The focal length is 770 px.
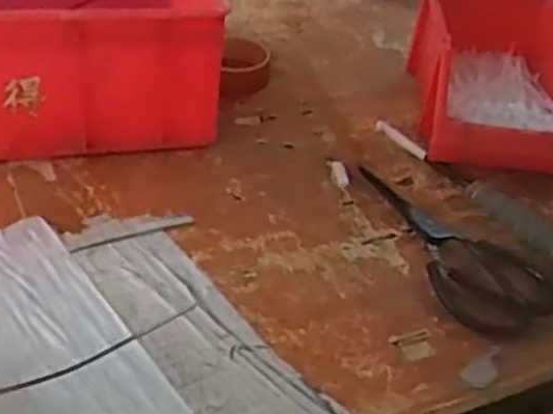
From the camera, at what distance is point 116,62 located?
67.9cm

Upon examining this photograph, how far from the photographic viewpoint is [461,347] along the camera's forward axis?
0.585m

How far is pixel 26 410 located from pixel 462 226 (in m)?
0.406

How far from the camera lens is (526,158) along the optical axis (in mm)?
749

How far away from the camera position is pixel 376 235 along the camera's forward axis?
684 millimetres

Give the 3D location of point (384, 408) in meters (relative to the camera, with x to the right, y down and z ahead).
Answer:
(0.076, 0.142, 0.539)

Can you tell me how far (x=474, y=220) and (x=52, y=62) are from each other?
1.337 ft

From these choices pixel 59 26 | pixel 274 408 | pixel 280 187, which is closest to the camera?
pixel 274 408

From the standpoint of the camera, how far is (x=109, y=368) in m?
0.536

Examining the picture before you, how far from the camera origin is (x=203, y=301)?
59.7 centimetres

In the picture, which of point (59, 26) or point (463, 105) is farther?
point (463, 105)

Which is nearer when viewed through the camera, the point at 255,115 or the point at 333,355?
the point at 333,355

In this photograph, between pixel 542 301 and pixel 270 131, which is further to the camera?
pixel 270 131

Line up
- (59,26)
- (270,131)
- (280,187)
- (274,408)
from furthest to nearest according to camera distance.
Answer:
(270,131)
(280,187)
(59,26)
(274,408)

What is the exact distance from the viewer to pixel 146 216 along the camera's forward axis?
67.3 cm

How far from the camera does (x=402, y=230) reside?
27.17 inches

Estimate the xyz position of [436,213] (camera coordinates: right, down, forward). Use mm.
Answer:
(150, 6, 719)

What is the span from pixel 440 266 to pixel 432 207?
0.093 m

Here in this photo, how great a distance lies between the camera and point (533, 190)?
2.503 feet

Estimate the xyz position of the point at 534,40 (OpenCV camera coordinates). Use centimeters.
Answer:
(27.7, -17.8, 81.4)

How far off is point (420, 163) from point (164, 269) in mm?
301

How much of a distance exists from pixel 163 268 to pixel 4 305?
4.81 inches

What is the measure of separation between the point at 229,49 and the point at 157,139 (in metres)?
0.166
